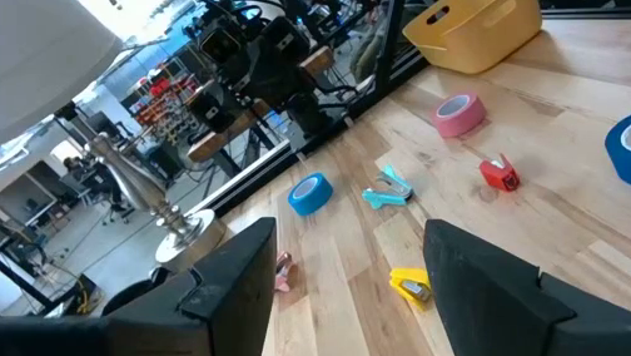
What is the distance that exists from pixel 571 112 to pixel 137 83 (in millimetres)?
4069

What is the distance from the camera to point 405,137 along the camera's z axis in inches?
23.16

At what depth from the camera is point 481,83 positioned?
0.58m

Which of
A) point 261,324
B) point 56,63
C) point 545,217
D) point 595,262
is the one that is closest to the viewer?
point 261,324

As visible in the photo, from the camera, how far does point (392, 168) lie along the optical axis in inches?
20.12

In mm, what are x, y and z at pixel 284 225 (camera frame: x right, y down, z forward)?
(-44, 68, 591)

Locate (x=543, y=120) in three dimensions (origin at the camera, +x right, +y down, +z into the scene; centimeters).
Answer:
(23.8, -5.9, 41.7)

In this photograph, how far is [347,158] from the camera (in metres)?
0.66

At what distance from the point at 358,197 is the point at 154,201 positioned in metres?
0.34

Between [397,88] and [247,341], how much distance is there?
0.77m

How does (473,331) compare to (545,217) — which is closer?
(473,331)

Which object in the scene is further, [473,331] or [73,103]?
[73,103]

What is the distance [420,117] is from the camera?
61.2 centimetres

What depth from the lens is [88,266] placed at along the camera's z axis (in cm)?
381.2

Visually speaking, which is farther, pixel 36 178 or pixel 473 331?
pixel 36 178

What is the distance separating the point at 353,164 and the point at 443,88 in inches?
7.65

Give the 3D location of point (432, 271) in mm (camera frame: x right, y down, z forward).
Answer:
(29, 23, 101)

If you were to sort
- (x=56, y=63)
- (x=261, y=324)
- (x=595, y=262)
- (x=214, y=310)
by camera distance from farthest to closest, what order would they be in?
(x=56, y=63) > (x=595, y=262) > (x=261, y=324) > (x=214, y=310)

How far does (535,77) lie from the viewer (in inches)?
19.66

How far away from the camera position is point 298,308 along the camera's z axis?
40.3 cm

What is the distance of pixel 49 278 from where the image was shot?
11.999 ft

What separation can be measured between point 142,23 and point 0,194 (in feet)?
6.76

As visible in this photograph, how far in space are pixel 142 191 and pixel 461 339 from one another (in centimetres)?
63.6
